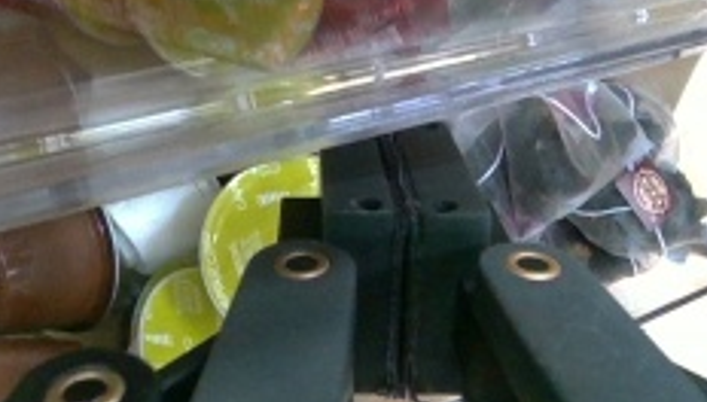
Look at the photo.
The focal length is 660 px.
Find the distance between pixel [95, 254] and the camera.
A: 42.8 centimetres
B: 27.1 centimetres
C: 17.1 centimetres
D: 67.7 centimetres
C
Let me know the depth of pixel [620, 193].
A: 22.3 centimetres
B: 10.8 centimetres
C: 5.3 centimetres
A
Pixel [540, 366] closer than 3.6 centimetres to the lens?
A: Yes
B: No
B
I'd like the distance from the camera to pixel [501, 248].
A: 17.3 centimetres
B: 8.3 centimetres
B
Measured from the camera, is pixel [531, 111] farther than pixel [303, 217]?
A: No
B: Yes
B
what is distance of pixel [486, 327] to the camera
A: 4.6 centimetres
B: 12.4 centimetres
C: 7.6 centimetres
C
